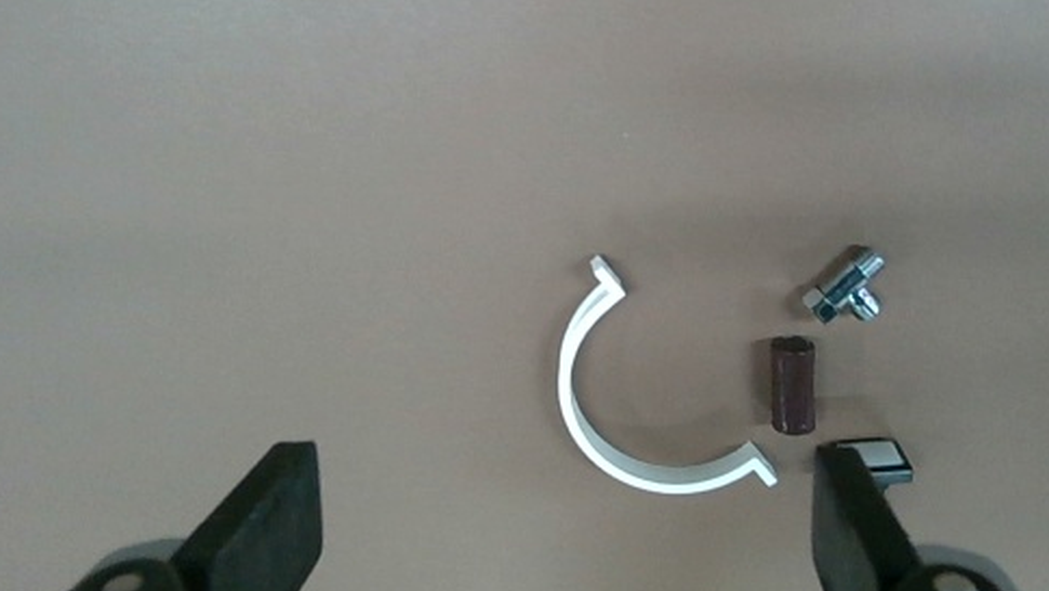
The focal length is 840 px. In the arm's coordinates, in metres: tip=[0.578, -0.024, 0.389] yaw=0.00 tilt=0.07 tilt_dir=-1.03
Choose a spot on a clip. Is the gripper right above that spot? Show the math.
Clip: at (602, 451)
Spot straight below the gripper: (581, 182)
Gap right in the image ≈ 0.008 m
Gap up in the image ≈ -0.186 m
Image right, in the arm's axes = (cos(yaw), sin(yaw)) = (cos(0.00), sin(0.00)) = (1.000, 0.000)
Image up, in the arm's axes = (-sin(yaw), cos(yaw)) = (0.000, 1.000)
Move = gap right · image right + gap up · image up = 0.008 · (1.000, 0.000) + (-0.186) · (0.000, 1.000) = (0.008, -0.186) m
Target = tip + move = (0.578, -0.024) + (0.008, -0.186) = (0.586, -0.210) m
Length of the move = √(0.008² + (-0.186)²) = 0.186 m
Lined up (within 0.02 m)? 0.186 ≥ 0.02, so no
